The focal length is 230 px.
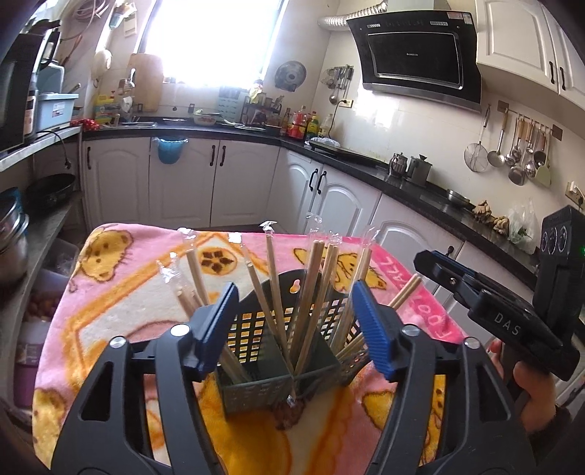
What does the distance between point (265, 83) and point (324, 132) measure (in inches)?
26.35

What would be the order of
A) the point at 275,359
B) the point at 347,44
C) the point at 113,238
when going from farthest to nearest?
the point at 347,44
the point at 113,238
the point at 275,359

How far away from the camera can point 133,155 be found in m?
0.938

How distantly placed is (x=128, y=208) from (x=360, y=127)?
1.673 m

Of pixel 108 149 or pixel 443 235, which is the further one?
pixel 108 149

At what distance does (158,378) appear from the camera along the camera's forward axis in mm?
50

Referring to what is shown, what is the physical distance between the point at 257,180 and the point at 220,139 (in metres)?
0.380

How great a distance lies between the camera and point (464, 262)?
583 millimetres

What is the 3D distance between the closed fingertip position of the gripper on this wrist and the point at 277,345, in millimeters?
93

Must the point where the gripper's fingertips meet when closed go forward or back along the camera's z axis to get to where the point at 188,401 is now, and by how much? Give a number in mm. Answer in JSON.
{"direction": "back", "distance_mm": 85}

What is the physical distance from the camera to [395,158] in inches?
44.38

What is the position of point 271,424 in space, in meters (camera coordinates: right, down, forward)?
(-0.023, 0.220, 0.188)

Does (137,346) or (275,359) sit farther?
(275,359)

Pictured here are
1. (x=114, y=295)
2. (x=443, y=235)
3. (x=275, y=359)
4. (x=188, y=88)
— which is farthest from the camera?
(x=188, y=88)

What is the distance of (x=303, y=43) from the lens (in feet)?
5.001

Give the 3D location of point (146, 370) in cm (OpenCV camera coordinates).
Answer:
(-5.6, 5.3, 6.1)

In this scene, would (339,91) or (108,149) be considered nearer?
(108,149)

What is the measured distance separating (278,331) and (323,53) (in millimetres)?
2356

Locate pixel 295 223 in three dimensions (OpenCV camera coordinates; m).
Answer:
(0.021, -0.058, 1.370)

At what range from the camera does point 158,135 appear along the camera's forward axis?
3.176 feet

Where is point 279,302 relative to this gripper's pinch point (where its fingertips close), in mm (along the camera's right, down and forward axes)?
(-11, 26, 62)

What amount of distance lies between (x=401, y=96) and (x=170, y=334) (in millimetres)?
1677

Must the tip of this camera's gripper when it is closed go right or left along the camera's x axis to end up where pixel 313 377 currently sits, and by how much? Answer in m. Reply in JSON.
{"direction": "right", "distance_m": 0.021}

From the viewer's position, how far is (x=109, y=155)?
0.855 metres

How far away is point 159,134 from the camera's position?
0.968m

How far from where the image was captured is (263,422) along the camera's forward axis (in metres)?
0.189

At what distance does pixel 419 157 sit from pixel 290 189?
31.63 inches
